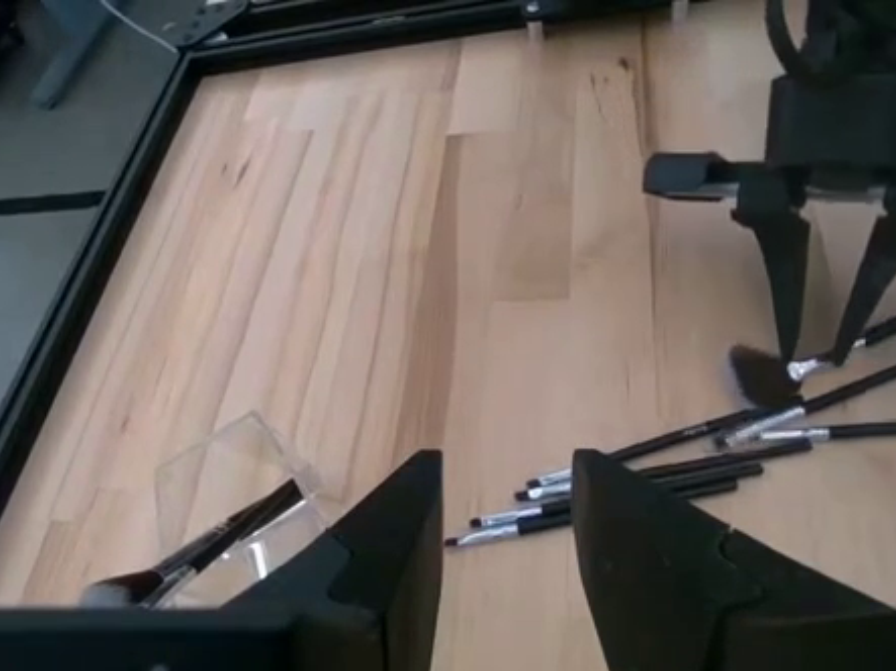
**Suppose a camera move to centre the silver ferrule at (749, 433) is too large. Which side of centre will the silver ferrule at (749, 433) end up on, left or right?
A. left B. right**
A

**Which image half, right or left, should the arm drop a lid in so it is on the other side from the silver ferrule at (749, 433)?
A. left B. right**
A

